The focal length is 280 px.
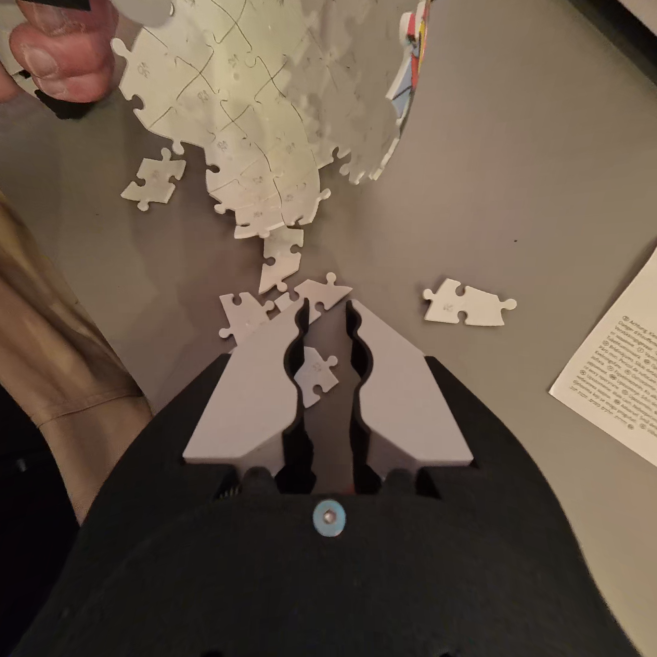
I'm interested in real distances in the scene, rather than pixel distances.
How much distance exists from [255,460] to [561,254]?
179mm

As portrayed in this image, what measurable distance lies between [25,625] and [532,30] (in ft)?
1.300

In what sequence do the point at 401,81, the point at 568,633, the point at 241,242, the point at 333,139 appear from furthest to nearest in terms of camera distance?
the point at 241,242, the point at 333,139, the point at 401,81, the point at 568,633

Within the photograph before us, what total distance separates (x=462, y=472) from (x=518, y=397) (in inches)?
4.35

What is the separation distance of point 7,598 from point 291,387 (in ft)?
0.584

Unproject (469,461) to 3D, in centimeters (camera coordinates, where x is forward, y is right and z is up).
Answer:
(6.3, 3.2, -3.0)

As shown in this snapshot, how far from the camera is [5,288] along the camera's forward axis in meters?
0.185

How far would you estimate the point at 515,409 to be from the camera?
0.478ft

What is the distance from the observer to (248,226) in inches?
5.98

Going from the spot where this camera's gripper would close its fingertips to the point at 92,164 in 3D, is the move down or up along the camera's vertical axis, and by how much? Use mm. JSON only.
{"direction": "up", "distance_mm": 88}

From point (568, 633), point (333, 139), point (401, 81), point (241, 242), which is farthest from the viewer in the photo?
point (241, 242)

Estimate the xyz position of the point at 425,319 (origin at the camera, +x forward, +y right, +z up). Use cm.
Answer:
(15.2, 5.4, 0.5)

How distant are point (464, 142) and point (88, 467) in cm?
29.5

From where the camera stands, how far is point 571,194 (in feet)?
0.488

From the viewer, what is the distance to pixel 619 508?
13.9 centimetres

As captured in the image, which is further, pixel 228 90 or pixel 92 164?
pixel 92 164

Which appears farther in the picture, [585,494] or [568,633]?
[585,494]

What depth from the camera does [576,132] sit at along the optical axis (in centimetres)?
15.0

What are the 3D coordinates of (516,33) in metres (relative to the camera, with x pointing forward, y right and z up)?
(0.155, 0.106, 0.166)

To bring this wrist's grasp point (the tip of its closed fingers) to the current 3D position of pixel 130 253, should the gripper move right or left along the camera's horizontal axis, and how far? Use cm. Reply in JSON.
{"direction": "left", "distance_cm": 12.1}

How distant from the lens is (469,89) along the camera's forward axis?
0.511 ft

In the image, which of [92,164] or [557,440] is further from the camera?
[92,164]

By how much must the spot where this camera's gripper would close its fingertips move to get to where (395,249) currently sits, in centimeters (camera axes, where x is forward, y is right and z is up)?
(0.3, 3.7, 3.0)

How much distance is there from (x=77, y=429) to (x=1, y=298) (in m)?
0.102

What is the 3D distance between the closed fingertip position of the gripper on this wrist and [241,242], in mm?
64

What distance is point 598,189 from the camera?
148 millimetres

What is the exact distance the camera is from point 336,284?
15.7 cm
